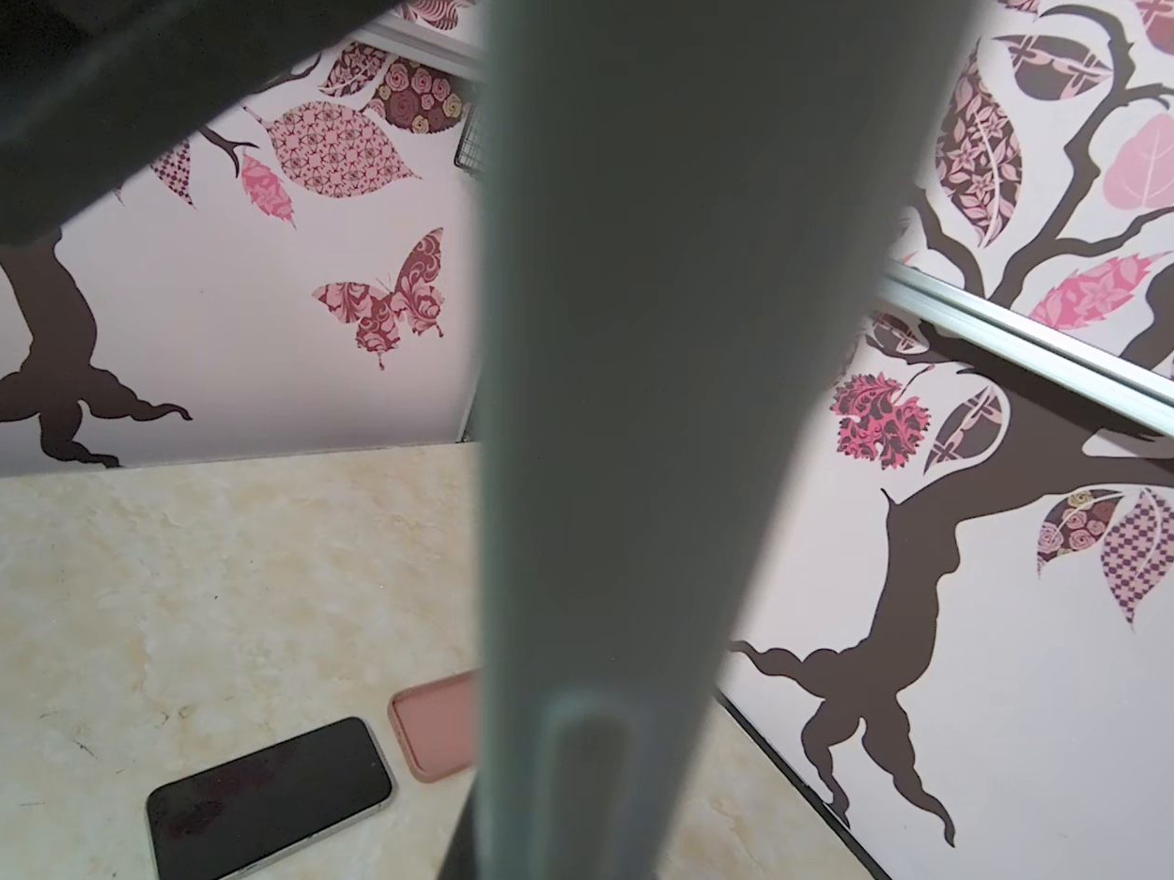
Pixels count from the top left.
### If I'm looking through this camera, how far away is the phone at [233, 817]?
The camera is 0.406 meters from the phone at [233, 817].

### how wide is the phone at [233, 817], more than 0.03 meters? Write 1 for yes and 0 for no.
1

